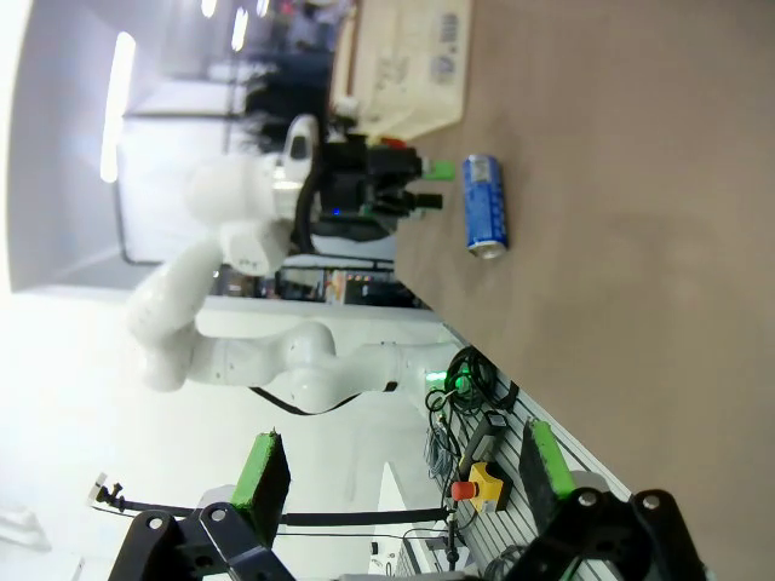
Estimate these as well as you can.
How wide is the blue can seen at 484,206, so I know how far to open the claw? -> approximately 5 cm
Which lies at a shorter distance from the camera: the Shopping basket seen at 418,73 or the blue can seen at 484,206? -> the blue can
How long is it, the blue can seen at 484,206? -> approximately 14 cm
